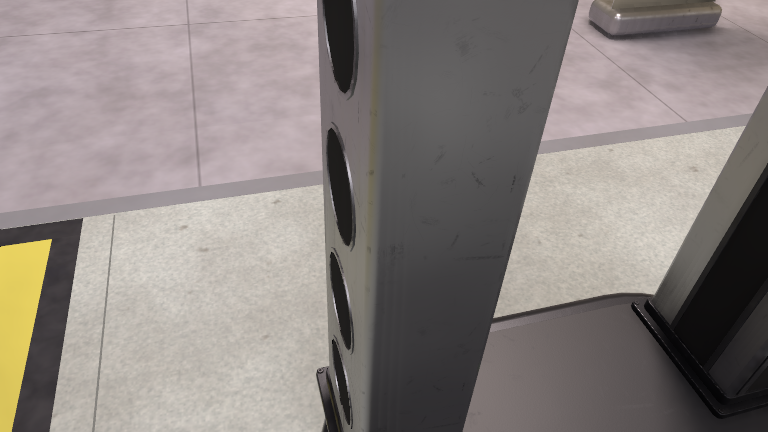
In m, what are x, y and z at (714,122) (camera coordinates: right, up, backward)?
(0.845, 0.239, -1.459)

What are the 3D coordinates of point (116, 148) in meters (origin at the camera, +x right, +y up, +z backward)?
(-0.592, 0.149, -1.263)

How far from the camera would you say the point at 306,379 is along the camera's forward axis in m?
0.849

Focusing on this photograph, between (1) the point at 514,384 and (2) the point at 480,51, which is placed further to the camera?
(1) the point at 514,384

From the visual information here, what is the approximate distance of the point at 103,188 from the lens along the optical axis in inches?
45.60

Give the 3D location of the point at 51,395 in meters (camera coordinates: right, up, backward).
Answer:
(-0.472, -0.255, -0.811)

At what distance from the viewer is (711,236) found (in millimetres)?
517

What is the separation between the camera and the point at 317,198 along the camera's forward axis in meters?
1.163

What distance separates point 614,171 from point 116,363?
3.481 ft

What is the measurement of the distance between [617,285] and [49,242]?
3.372 feet

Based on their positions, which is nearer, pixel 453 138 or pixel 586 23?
pixel 453 138

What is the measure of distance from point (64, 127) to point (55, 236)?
38.4cm

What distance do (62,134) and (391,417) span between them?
3.994 feet

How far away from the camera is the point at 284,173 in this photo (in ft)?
4.008

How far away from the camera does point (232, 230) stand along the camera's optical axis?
108.2 cm

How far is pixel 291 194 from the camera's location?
116.9 cm

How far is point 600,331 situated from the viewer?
600 mm

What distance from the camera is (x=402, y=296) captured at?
0.296 meters

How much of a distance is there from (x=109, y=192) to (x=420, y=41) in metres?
1.103

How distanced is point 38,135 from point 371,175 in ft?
4.303

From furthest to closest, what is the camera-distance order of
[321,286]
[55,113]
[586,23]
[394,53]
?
1. [586,23]
2. [55,113]
3. [321,286]
4. [394,53]

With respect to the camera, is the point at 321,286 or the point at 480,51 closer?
the point at 480,51

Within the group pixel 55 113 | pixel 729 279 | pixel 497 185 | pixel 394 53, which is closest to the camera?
pixel 394 53
